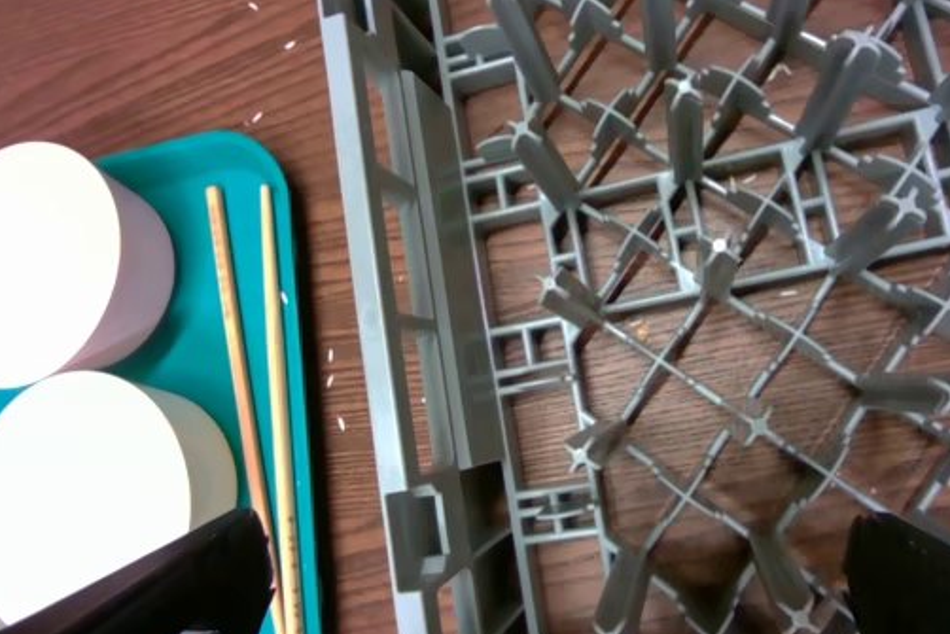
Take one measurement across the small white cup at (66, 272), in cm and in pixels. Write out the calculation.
Physical size ≈ 10.5 cm
Endpoints: (66, 148), (66, 368)
Size in the image = 368 - 148 = 220 px
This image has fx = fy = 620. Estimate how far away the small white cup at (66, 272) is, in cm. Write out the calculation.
Depth = focal length × physical size / size in the image = 620 × 10.5 / 220 = 29.6 cm
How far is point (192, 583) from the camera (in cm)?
7.5
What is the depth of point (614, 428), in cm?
23.3
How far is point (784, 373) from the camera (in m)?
0.25
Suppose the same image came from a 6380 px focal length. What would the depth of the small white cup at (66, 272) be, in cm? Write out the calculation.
Depth = focal length × physical size / size in the image = 6380 × 10.5 / 220 = 304.5 cm
